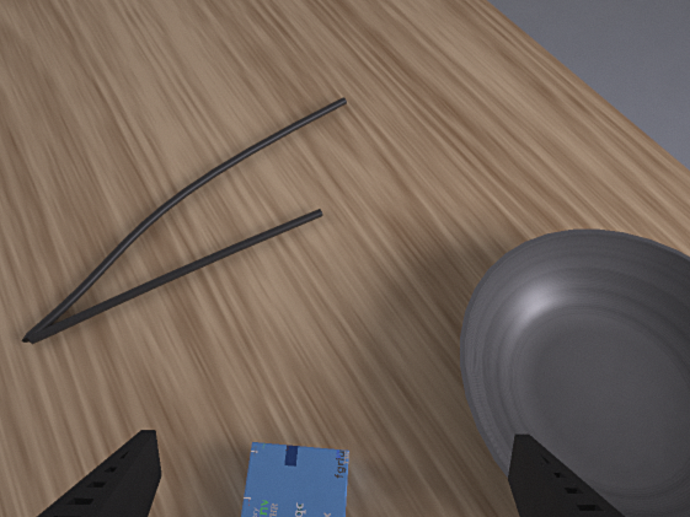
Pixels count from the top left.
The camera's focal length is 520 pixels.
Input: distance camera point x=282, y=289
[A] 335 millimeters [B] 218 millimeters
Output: A
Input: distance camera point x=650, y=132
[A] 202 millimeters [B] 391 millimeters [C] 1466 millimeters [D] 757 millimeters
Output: C
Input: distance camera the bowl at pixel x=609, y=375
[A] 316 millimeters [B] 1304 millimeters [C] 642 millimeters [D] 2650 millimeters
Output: A
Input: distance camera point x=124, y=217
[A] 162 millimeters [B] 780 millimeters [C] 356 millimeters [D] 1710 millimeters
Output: C
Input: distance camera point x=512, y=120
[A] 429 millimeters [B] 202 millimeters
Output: A
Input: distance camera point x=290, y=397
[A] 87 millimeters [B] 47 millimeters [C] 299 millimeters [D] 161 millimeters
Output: C
